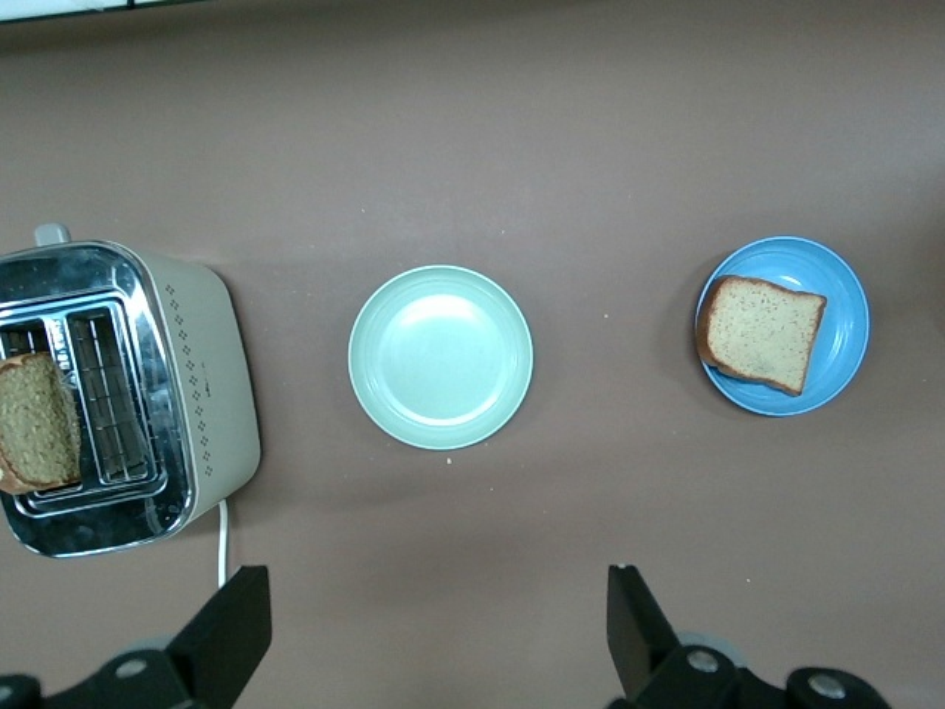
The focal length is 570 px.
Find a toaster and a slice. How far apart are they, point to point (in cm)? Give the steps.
Toaster: at (139, 331), depth ≈ 44.7 cm
Slice: at (756, 328), depth ≈ 61.2 cm
Offset across the image ≈ 56.6 cm
Depth offset = 61.2 - 44.7 = 16.5 cm
Total distance = sqrt(offset across the image^2 + depth offset^2) = sqrt(56.6^2 + 16.5^2) = 59.0 cm
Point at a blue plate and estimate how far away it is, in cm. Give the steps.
Position in the image: (440, 340)
Opposite edges: (349, 358), (532, 358)
Span in pixels = 532 - 349 = 183 px
Physical span ≈ 19.7 cm
Distance = focal length * physical span / span in pixels = 570 * 19.7 / 183 = 61.4 cm
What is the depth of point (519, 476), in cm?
64.9
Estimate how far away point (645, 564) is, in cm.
65.9
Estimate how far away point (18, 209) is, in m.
0.613
